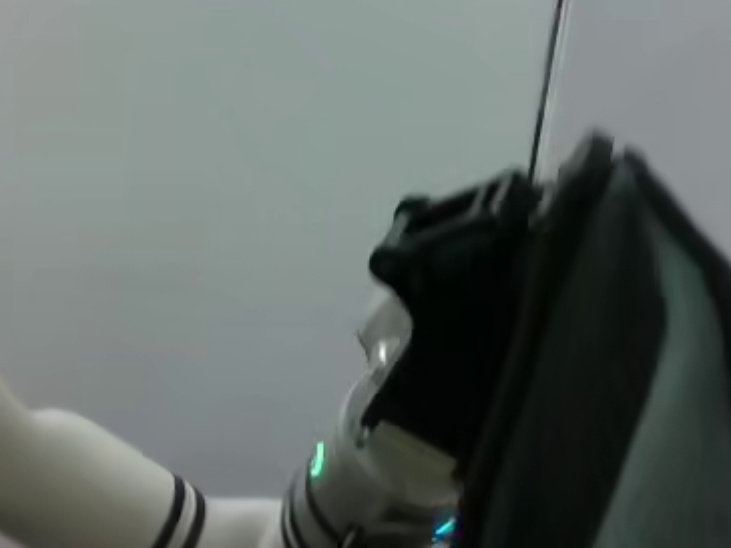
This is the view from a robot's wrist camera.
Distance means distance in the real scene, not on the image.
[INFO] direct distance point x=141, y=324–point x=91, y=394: 5.1 cm
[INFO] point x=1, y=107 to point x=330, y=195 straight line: 21.4 cm
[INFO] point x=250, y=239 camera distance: 73.4 cm
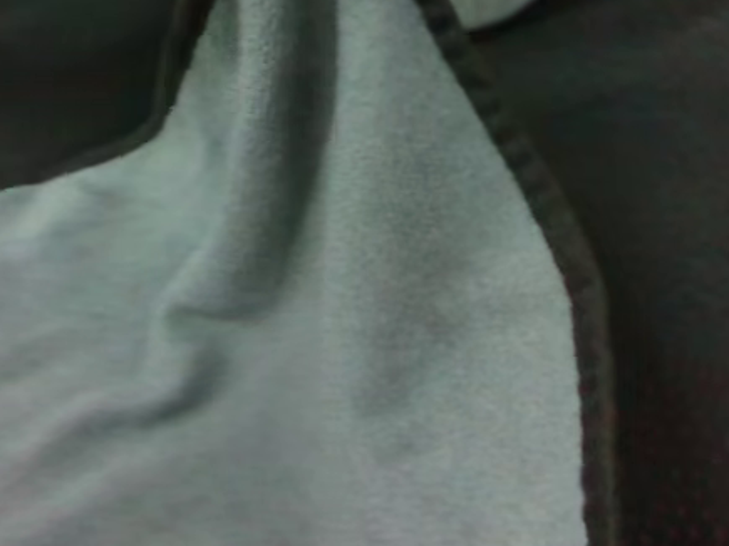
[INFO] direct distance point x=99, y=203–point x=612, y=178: 19.0 cm
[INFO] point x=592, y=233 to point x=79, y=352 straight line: 17.6 cm
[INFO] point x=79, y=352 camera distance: 33.9 cm
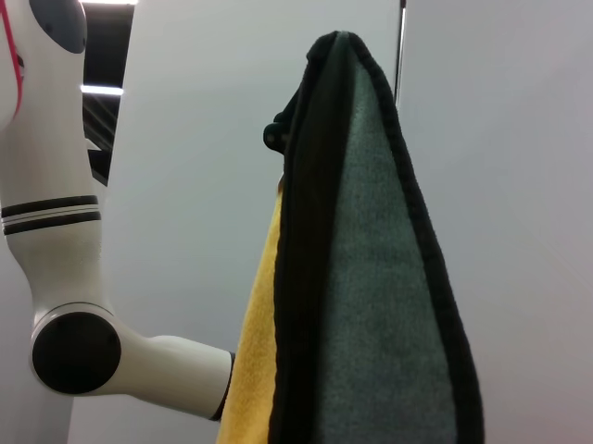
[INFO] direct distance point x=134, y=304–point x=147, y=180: 16.7 cm
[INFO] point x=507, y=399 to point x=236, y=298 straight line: 34.9 cm
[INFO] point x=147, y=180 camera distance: 76.1 cm
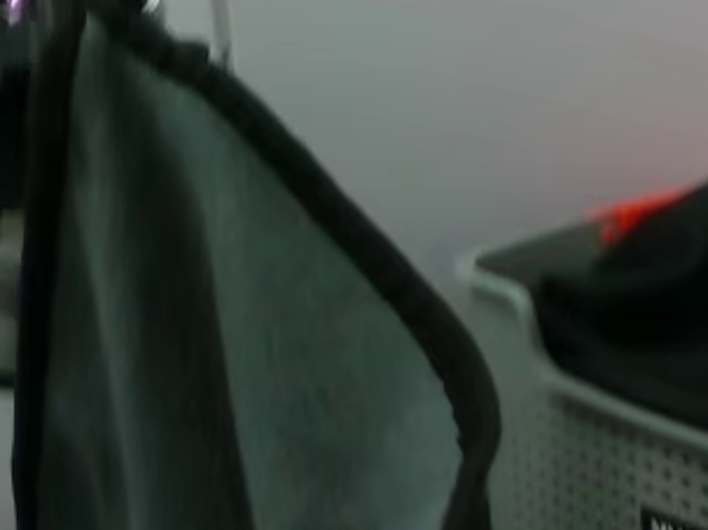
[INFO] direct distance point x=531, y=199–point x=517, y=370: 18.8 cm
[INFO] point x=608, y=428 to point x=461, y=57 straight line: 26.4 cm
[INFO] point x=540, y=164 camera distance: 83.7 cm
